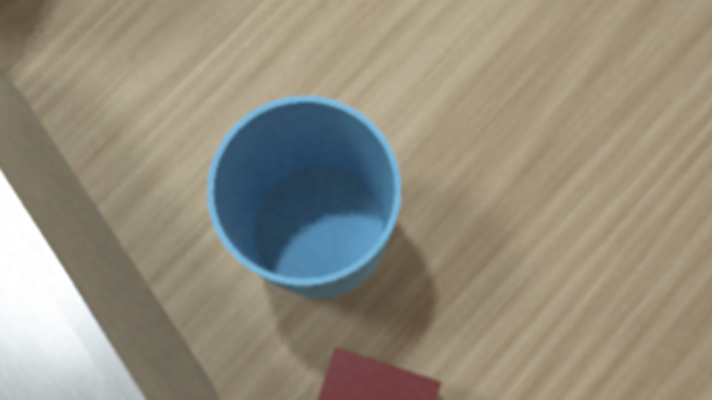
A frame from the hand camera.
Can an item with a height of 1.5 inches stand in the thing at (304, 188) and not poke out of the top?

Yep.

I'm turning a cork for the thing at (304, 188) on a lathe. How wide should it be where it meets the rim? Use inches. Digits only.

1.8

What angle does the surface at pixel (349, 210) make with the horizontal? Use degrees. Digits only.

0

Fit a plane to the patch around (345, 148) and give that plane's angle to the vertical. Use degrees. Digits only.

1

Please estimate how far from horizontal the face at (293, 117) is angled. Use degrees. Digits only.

90

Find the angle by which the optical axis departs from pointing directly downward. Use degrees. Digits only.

12

